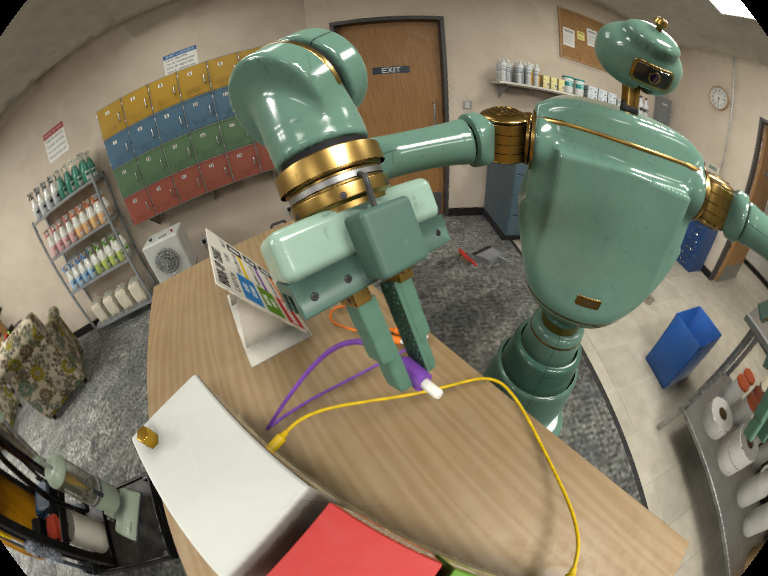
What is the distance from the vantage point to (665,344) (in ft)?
3.428

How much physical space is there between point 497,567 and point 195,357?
0.716 metres

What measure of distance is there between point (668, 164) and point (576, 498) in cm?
56.4

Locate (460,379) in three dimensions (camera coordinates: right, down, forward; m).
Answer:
(0.137, 0.164, 0.464)

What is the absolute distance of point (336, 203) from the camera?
5.38 inches

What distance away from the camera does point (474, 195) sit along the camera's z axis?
271.2 centimetres

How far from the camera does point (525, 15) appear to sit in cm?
142.6

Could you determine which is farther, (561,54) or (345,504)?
(561,54)

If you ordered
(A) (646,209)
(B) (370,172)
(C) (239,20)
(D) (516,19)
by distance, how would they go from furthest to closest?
1. (D) (516,19)
2. (C) (239,20)
3. (A) (646,209)
4. (B) (370,172)

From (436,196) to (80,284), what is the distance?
3.803m

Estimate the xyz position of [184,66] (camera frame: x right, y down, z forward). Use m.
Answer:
(-1.627, -1.806, 1.306)

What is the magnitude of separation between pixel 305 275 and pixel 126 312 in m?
3.061

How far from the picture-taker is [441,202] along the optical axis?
2.847 meters

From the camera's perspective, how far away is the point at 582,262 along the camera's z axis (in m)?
0.439

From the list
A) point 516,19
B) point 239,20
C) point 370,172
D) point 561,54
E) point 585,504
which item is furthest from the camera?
point 561,54

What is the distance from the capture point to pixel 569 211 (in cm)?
41.0

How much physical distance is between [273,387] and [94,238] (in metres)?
2.851

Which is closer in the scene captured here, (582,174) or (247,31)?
(582,174)

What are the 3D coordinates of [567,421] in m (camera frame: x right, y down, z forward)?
(0.940, 0.684, 1.084)

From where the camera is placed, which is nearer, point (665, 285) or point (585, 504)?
point (585, 504)

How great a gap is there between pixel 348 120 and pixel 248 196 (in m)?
2.590

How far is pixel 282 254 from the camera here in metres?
0.127

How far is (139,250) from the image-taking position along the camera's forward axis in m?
1.917
